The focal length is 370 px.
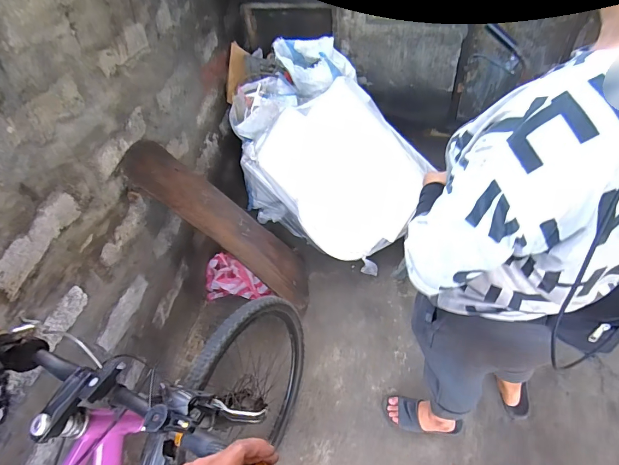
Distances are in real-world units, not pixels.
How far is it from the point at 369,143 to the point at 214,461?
1544mm

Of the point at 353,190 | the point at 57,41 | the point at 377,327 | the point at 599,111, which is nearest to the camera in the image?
the point at 599,111

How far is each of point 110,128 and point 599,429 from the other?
1916 millimetres

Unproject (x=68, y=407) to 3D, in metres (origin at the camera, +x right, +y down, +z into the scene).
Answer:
(-0.374, 0.271, 0.589)

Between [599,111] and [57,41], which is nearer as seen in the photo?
[599,111]

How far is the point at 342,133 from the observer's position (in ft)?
5.64

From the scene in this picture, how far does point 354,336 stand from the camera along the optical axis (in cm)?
155.1

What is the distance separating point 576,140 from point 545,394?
1.32 meters

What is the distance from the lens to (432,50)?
81.46 inches

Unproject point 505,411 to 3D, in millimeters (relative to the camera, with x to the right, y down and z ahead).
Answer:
(713, 649, 1290)

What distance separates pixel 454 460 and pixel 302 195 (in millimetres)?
1220

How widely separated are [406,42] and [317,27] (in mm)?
528

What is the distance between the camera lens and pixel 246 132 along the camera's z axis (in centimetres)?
181.3

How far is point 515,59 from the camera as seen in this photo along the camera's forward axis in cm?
97.6

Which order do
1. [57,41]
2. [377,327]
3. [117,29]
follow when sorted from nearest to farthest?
[57,41] < [117,29] < [377,327]

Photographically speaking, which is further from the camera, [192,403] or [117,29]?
[117,29]

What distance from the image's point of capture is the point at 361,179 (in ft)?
5.80

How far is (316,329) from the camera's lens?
62.19 inches

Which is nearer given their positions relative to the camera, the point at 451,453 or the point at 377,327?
the point at 451,453

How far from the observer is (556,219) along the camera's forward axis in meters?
0.39

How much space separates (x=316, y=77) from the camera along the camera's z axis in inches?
72.50

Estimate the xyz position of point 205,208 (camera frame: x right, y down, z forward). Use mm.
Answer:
(-385, -90, 1381)

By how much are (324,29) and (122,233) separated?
5.410 feet
